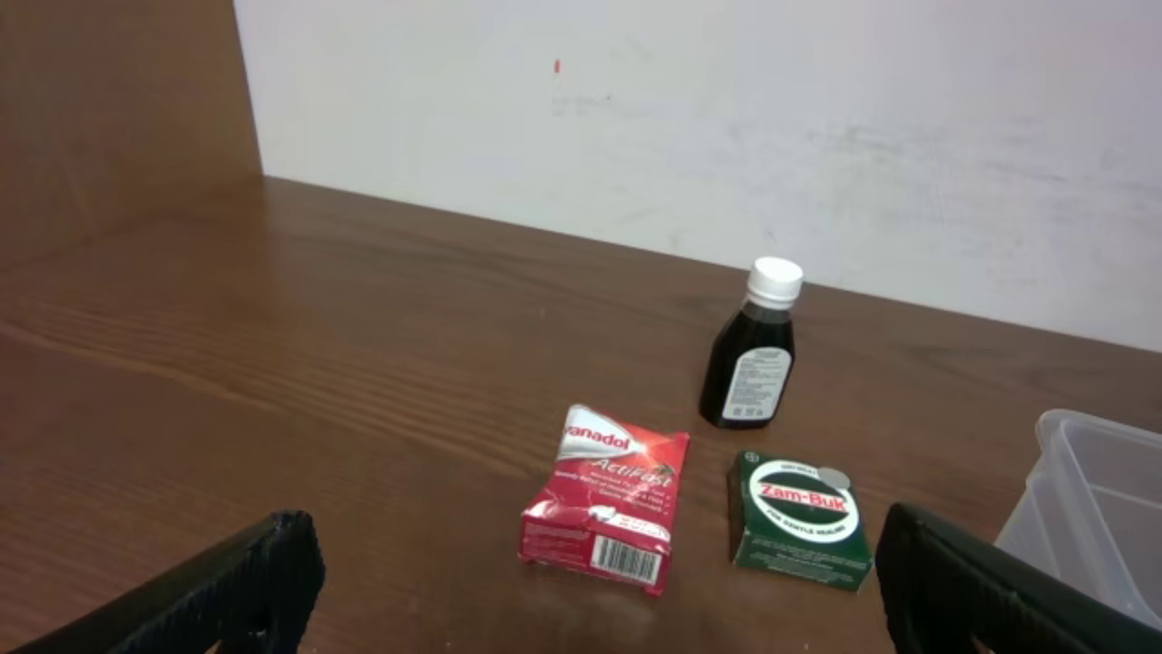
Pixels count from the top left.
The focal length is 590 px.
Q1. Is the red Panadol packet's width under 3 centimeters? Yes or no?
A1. no

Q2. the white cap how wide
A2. 2.9 centimeters

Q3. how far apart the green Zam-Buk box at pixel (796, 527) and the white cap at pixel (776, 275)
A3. 13.7 centimeters

